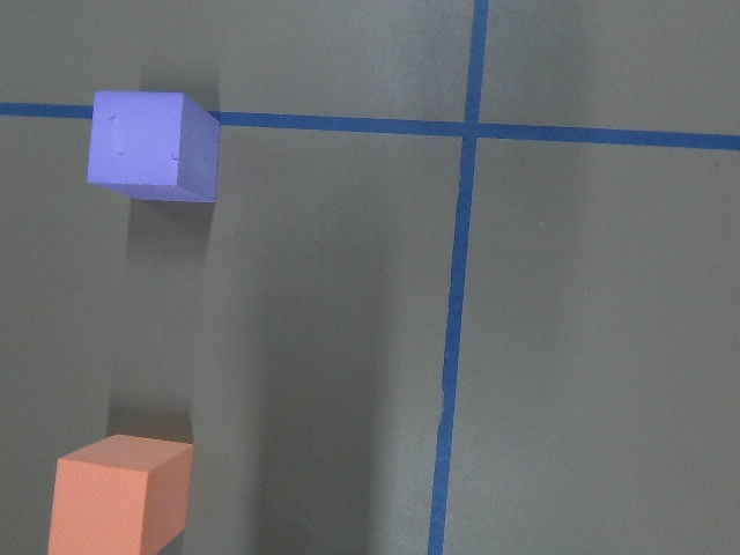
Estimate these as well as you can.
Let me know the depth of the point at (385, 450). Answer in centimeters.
roughly 37.2 centimeters
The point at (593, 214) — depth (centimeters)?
roughly 36.5 centimeters
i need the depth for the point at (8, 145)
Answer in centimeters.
roughly 41.5 centimeters
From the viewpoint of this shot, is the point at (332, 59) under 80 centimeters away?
yep
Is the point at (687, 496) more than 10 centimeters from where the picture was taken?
yep
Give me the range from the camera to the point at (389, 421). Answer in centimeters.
roughly 37.2 centimeters
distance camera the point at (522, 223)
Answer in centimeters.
roughly 37.0 centimeters
